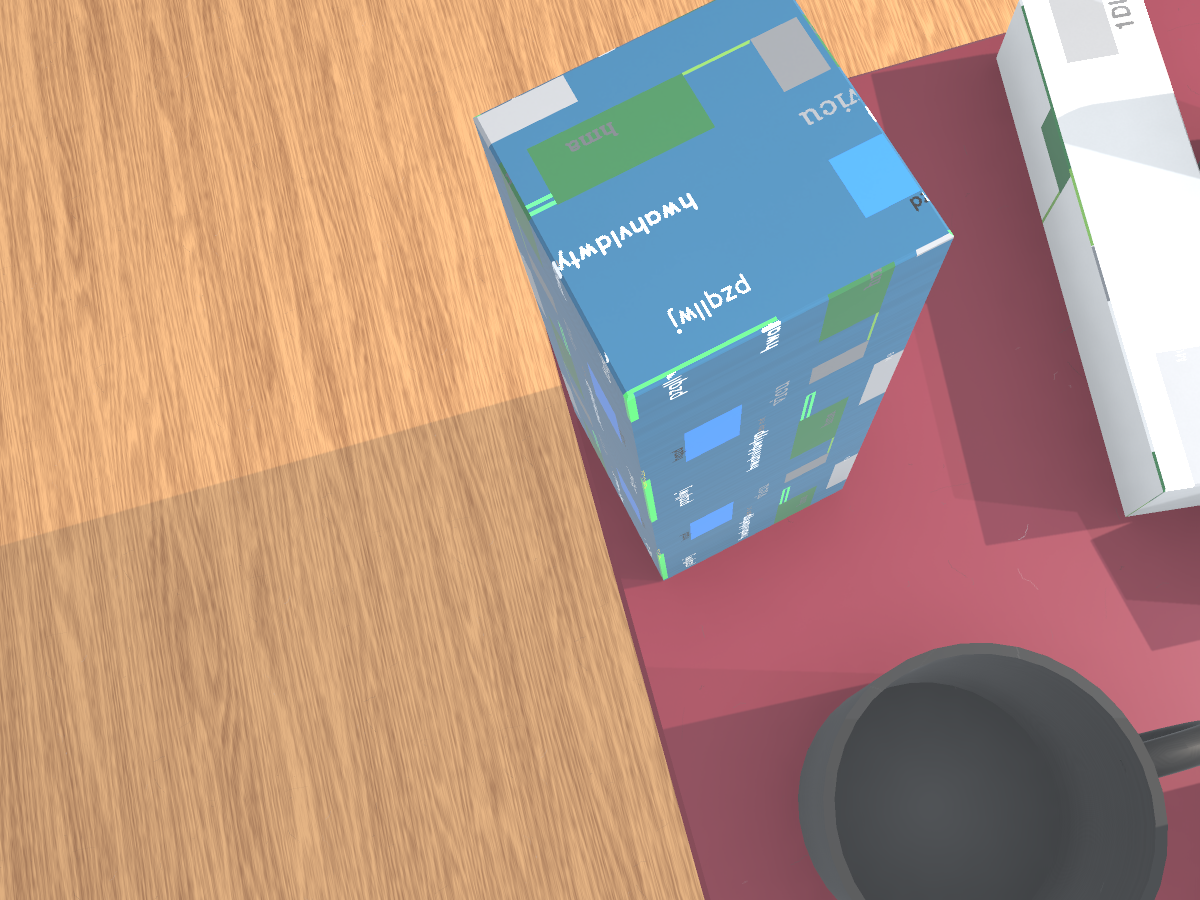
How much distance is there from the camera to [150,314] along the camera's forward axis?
1.329 m

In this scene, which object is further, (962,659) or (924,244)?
(962,659)

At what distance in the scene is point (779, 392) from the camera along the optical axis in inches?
10.71

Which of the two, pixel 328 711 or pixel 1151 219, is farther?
pixel 328 711

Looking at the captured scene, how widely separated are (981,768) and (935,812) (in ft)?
0.070

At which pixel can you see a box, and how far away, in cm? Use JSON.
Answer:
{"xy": [716, 265], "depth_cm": 23.3}

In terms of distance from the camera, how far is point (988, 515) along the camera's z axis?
1.367 feet

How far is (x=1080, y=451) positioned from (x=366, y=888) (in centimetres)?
92.1

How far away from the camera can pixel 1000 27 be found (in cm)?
133.7

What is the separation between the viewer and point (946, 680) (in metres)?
0.387

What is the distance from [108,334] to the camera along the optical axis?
4.353ft

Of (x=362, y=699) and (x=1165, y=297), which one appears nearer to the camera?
(x=1165, y=297)

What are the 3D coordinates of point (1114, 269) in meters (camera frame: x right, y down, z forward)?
(0.176, -0.062, 0.399)

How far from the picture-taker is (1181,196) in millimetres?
405

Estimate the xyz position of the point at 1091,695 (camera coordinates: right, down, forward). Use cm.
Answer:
(13.1, 6.5, 31.1)

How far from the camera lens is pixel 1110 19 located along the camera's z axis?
0.426 metres

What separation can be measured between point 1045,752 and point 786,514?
115 mm

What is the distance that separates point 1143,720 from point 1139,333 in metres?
0.130
